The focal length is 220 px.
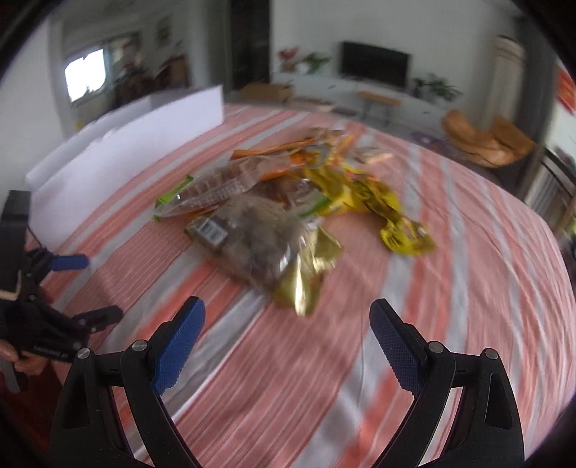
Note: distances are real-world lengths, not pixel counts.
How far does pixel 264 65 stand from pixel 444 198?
3.229 meters

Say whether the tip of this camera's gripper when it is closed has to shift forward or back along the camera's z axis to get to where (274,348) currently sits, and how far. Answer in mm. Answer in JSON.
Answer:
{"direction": "forward", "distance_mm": 24}

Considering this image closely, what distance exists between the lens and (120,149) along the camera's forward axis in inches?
10.70

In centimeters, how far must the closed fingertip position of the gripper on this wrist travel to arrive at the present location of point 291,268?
2.9

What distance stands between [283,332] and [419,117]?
8.793 ft

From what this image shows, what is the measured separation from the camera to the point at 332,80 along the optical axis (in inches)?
84.89

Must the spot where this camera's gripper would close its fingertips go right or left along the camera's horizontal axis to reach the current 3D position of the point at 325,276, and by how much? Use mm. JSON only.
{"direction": "right", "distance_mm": 35}

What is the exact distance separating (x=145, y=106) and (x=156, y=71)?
12.969 feet

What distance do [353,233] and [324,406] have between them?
175mm

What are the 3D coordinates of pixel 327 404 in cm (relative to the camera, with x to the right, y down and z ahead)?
(2.9, 11.8, 12.3)

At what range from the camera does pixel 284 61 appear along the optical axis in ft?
7.692

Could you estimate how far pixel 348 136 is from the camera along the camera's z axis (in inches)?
16.37

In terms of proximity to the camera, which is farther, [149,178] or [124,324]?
[149,178]

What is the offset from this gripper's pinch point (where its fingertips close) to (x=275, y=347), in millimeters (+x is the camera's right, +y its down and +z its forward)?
(-9, 47, 25)

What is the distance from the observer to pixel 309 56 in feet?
7.119

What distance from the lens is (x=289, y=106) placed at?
2.305m

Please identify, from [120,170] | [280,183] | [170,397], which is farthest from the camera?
[120,170]

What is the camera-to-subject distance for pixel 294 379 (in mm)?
137

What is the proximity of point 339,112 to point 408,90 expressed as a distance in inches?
36.32

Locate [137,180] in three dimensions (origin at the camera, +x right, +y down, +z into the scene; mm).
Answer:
(-261, -101, 319)

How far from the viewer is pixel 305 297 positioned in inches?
6.43

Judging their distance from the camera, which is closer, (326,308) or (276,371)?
(276,371)

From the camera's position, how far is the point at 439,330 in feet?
0.509

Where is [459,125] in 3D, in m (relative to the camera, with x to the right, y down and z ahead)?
(1.427, -0.924, 1.229)

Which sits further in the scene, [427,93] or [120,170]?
[427,93]

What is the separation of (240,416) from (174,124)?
466 millimetres

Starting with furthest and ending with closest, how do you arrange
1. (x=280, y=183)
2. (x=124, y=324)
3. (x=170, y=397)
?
(x=280, y=183), (x=124, y=324), (x=170, y=397)
